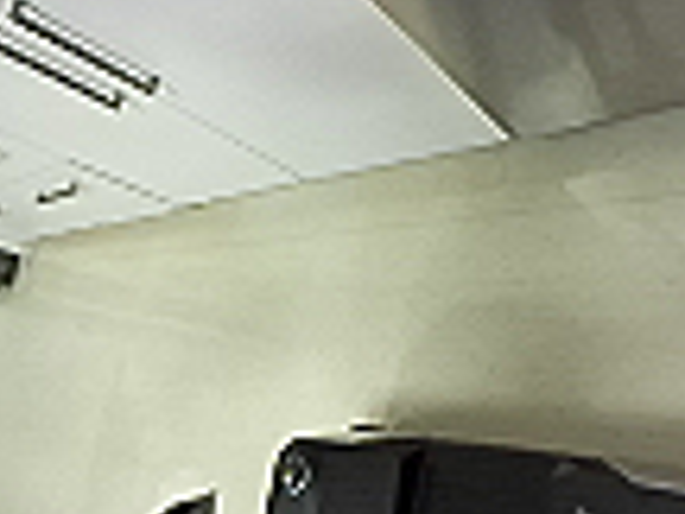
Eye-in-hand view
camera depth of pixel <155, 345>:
172.3 centimeters
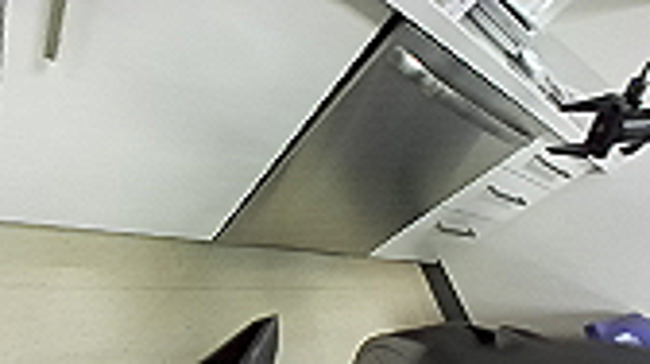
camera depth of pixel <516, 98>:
80.2 centimeters
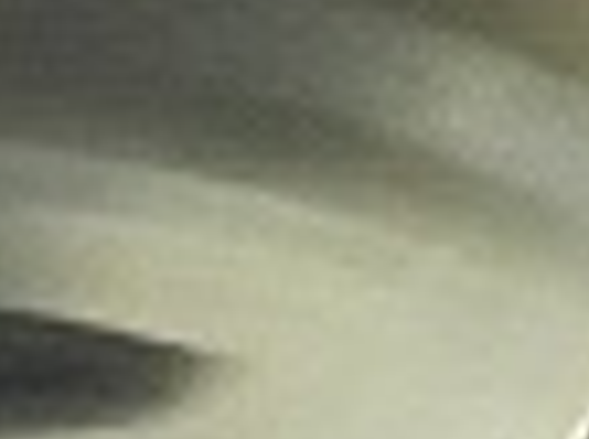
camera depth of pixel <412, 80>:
10.1 centimeters
